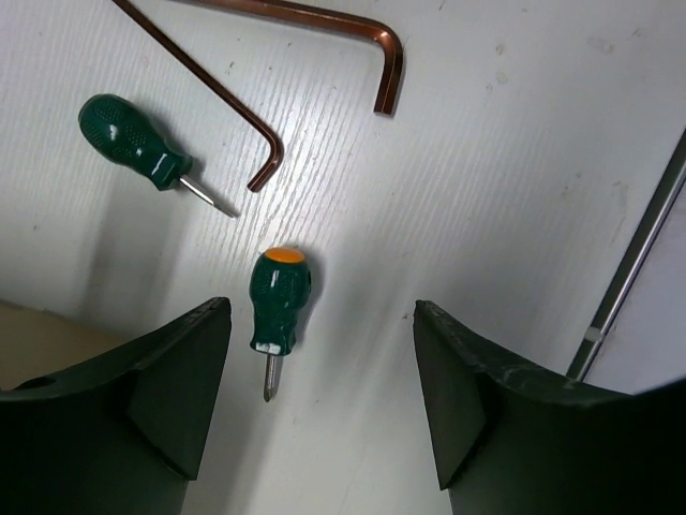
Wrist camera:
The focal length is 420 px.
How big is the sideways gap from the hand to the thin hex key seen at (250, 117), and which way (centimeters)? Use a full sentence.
I need to move sideways to line up with the thin hex key seen at (250, 117), and the move is 4.4 centimeters left.
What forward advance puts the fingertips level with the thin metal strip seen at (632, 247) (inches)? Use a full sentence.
Measured along the approach axis, the fingertips are short of the thin metal strip seen at (632, 247) by 2.9 inches.
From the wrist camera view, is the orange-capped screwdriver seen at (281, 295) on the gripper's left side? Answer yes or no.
Yes.
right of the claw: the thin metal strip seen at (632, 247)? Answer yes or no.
Yes.
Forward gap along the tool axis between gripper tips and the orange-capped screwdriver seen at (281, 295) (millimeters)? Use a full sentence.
The approach-axis offset between the TCP and the orange-capped screwdriver seen at (281, 295) is 48 millimeters.
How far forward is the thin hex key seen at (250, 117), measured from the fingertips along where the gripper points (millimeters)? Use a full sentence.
The approach depth from the fingertips to the thin hex key seen at (250, 117) is about 136 millimeters.
